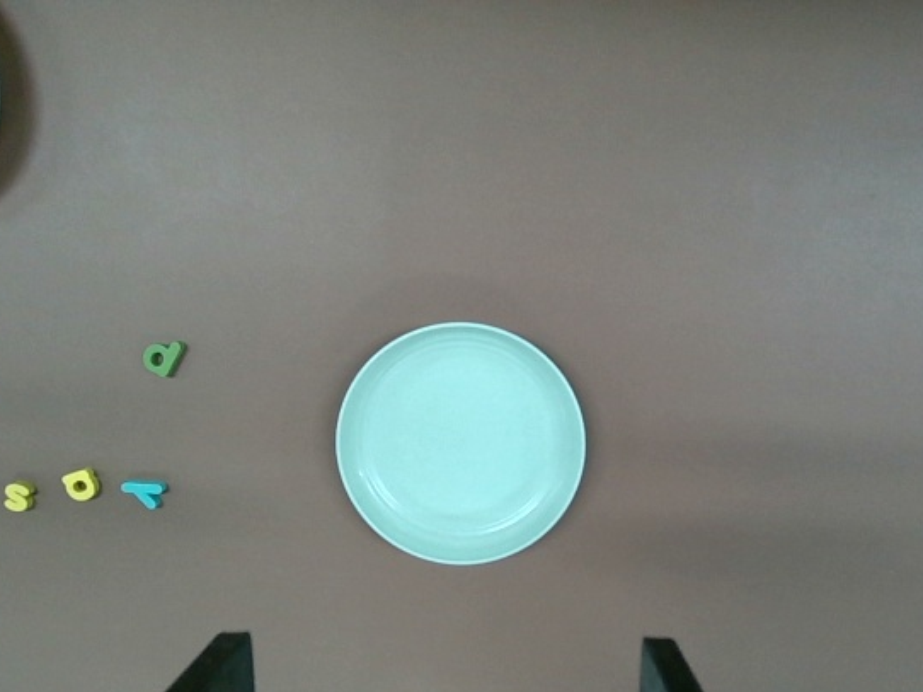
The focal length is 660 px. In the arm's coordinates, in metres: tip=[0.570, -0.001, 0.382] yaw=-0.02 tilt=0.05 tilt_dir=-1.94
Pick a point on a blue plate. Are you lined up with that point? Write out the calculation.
Blue plate: pixel (460, 425)
Spot straight below the gripper: (486, 408)
Offset right in the image ≈ -0.022 m
Offset up in the image ≈ -0.014 m
Image right, in the arm's axes = (cos(yaw), sin(yaw)) = (cos(-0.02), sin(-0.02)) = (1.000, -0.020)
Image up, in the arm's axes = (-sin(yaw), cos(yaw)) = (0.020, 1.000)
Move = offset right * image right + offset up * image up = -0.022 * (1.000, -0.020) + (-0.014) * (0.020, 1.000) = (-0.022, -0.014) m
Target = tip + move = (0.570, -0.001) + (-0.022, -0.014) = (0.548, -0.015) m
Length of the move = sqrt((-0.022)^2 + (-0.014)^2) = 0.026 m
Lined up (within 0.02 m)? 0.026 >= 0.02, so no
